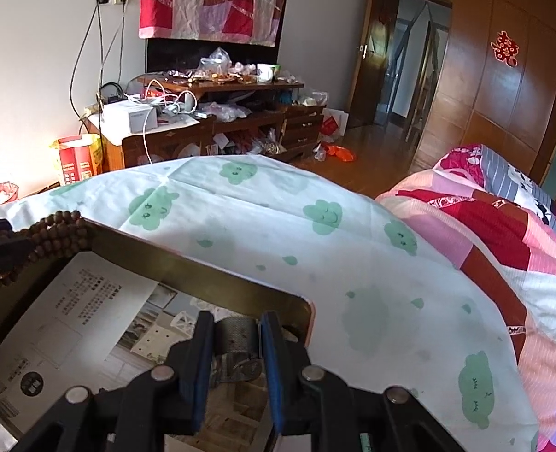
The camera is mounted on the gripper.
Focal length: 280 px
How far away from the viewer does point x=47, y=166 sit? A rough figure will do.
~105 cm
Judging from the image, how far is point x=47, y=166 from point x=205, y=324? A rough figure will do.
~151 cm
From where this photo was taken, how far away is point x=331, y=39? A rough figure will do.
~214 cm
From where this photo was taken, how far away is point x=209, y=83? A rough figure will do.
~115 cm
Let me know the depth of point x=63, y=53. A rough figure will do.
~82 cm
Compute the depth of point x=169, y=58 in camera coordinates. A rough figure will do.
~116 cm
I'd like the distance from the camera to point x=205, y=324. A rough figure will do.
~10 cm
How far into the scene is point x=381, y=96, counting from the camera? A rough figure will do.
~348 cm
